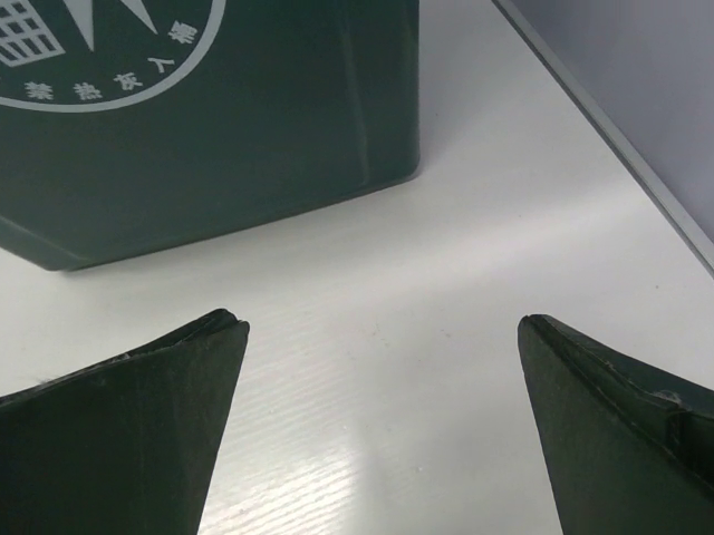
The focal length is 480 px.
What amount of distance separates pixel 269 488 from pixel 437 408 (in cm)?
9.5

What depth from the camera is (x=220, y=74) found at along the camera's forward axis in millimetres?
208

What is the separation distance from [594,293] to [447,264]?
85 millimetres

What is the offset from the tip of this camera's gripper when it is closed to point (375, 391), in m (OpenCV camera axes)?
(0.003, 0.050, 0.112)

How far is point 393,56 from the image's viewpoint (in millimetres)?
223

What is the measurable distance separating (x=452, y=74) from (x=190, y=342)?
0.323 meters

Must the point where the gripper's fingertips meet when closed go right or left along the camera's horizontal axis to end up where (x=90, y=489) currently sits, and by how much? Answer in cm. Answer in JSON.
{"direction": "left", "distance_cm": 4.9}

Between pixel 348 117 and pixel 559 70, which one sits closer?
pixel 348 117

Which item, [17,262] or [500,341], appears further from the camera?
[17,262]

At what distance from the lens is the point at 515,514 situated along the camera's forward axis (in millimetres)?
221

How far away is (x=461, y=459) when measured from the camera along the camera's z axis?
237mm

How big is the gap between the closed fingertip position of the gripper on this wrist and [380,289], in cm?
14.2

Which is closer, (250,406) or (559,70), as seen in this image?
(250,406)

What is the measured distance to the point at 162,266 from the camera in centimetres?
32.5

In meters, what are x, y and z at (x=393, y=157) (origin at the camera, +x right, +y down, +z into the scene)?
(0.022, -0.066, 0.290)

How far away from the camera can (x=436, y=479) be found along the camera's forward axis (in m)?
0.235

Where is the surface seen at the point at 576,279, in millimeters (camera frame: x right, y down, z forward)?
(128, 7, 272)

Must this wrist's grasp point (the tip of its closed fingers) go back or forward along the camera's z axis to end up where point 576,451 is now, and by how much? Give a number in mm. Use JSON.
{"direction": "back", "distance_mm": 47}

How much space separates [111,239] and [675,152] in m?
0.361

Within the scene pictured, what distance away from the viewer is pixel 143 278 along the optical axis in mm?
323

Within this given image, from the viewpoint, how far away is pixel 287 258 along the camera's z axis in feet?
1.026

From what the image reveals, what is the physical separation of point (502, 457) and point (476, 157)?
19.4cm

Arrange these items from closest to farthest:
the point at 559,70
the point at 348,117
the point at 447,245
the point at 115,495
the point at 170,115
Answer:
the point at 115,495 < the point at 170,115 < the point at 348,117 < the point at 447,245 < the point at 559,70

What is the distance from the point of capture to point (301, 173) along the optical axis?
0.920 feet

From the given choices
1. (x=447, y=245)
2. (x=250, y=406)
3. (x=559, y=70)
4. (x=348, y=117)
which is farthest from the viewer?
(x=559, y=70)

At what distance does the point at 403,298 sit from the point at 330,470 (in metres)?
0.102

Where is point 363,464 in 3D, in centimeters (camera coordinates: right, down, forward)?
(0.3, 10.0, 24.4)
